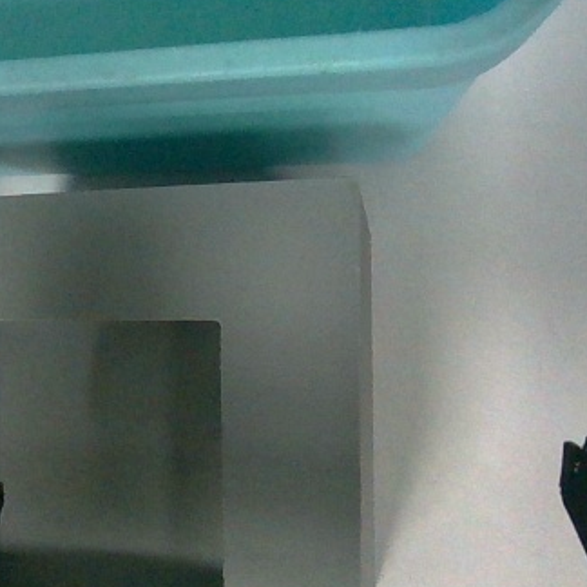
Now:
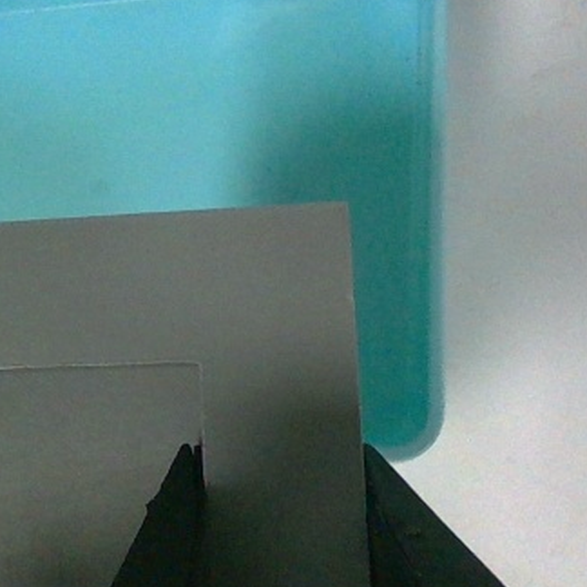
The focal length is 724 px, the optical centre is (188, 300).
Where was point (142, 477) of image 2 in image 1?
moved
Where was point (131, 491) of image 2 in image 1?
moved
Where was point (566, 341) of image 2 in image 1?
out of view
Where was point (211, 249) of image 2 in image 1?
moved
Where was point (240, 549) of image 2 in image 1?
moved
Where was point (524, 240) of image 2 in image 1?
out of view
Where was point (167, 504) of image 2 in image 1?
on the gripper
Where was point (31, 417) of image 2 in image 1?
moved
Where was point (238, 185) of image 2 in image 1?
out of view
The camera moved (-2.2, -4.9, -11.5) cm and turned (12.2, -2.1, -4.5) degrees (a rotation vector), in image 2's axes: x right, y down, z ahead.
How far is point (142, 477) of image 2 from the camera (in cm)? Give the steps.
In image 1: it moved, so can't triangulate
Estimated depth ≈ 10.3 cm
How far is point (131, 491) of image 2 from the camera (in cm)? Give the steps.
In image 1: it moved, so can't triangulate
Estimated depth ≈ 10.3 cm
